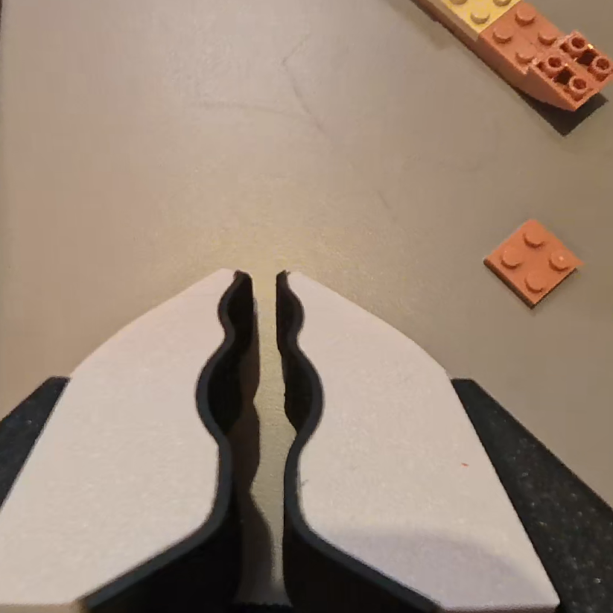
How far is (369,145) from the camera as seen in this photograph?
16.1 cm

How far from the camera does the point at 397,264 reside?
0.500ft

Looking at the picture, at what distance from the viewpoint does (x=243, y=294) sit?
12.0cm

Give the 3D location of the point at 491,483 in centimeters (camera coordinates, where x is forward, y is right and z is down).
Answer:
(7.8, 2.3, 2.3)

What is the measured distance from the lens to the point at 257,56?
168 mm

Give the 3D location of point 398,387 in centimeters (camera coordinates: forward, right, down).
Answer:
(9.3, 1.4, 1.3)

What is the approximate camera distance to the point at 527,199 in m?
0.158

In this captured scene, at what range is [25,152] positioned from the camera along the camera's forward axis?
0.159 m

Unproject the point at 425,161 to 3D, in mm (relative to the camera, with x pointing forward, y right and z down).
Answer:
(160, 30, -38)

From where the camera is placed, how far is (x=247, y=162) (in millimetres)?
159

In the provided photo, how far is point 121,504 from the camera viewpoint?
0.233 feet

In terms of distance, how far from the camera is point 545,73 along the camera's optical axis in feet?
0.512
